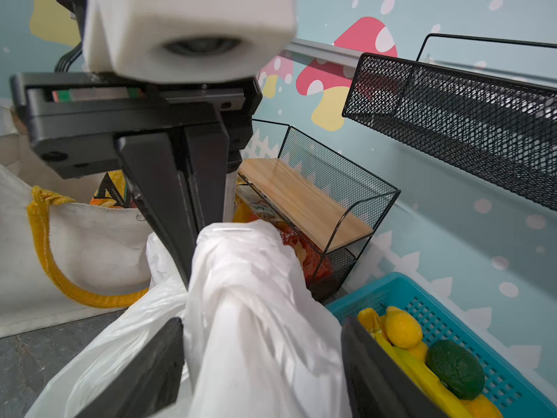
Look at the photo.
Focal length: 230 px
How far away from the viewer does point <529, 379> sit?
Estimated at 37.6 cm.

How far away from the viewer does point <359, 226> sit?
Estimated at 44.9 cm.

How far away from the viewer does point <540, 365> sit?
Estimated at 36.7 cm.

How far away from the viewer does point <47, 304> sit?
Estimated at 28.6 cm.

